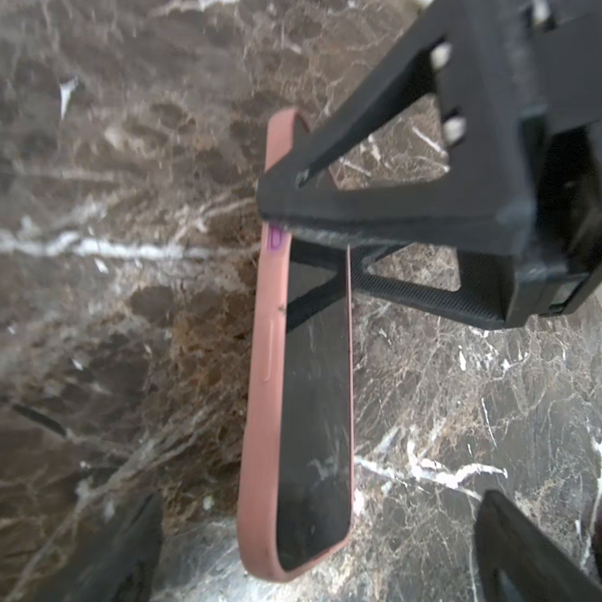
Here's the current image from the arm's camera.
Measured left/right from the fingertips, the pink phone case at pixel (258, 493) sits 1.4 centimetres left.
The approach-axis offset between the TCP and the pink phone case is 0.6 centimetres.
